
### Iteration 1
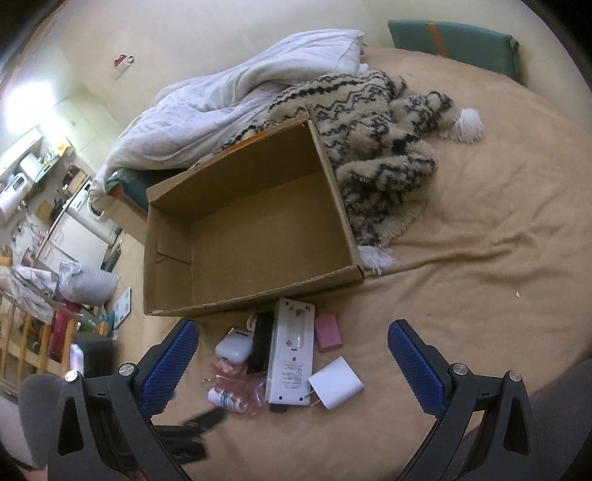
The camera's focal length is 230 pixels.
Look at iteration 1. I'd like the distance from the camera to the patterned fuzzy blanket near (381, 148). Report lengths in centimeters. It's roughly 27.8 cm from the lens.
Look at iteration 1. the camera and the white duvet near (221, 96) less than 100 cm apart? yes

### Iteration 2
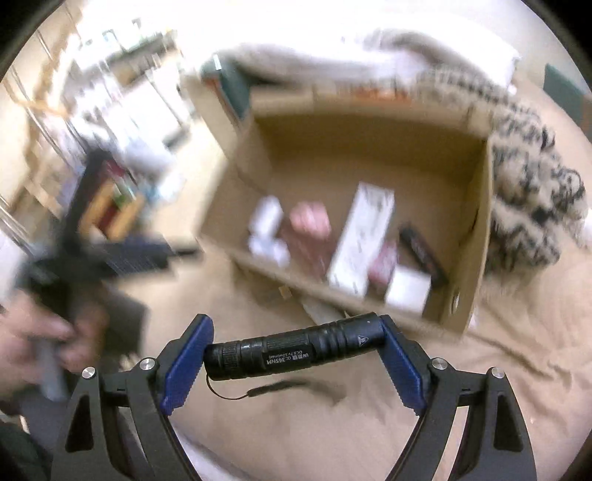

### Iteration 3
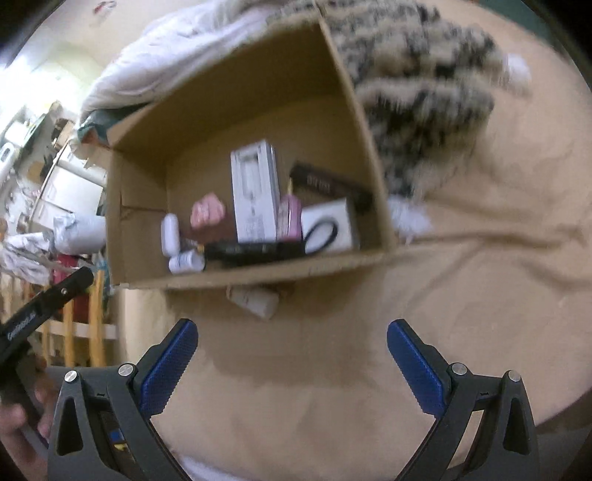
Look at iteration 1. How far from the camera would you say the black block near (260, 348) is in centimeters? 24.5 cm or so.
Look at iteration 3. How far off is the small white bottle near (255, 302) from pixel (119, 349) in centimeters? ~150.6 cm
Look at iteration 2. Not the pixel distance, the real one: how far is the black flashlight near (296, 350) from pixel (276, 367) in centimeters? 1.3 cm
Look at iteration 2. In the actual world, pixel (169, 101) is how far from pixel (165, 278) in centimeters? roughly 269.7 cm
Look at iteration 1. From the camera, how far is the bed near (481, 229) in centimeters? About 21.3 cm.
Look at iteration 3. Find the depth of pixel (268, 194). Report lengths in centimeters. Estimated at 20.6 cm.
